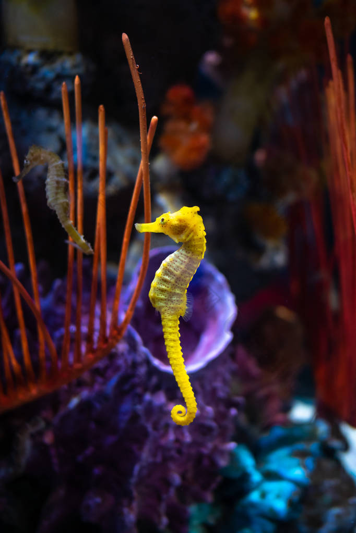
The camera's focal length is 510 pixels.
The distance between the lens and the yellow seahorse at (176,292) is 270 millimeters.
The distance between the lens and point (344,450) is 495 millimeters.
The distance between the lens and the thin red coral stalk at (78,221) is 339 millimeters.
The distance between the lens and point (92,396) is 395 millimeters.
